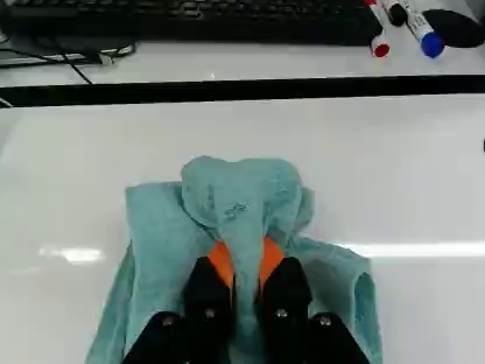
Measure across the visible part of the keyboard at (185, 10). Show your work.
True span ≈ 42.4 cm
Endpoints: (11, 6), (373, 15)
Apparent span = sqrt((373 - 11)^2 + (15 - 6)^2) = 362 px
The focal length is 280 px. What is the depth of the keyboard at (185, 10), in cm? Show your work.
Depth = focal length * true span / apparent span = 280 * 42.4 / 362 = 32.8 cm
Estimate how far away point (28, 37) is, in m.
0.314
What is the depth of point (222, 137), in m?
0.269
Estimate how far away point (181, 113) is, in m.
0.285
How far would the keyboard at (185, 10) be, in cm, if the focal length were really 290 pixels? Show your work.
Depth = focal length * true span / apparent span = 290 * 42.4 / 362 = 34.0 cm
